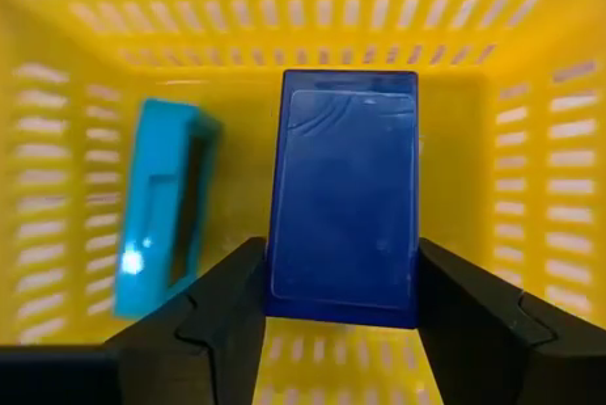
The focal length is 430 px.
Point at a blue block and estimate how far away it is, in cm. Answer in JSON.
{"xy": [343, 219], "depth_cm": 9.7}
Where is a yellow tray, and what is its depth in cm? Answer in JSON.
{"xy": [521, 29], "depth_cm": 11.2}
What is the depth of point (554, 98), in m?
0.11
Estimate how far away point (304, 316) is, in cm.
9.5
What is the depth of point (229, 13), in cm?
10.8
